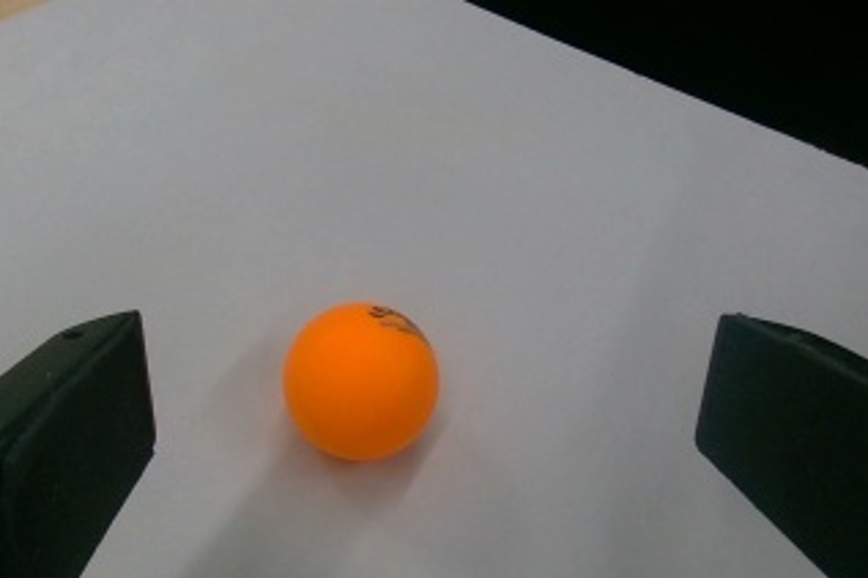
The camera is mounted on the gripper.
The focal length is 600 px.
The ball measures 0.039 metres across.
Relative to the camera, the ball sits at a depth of 0.139 metres.
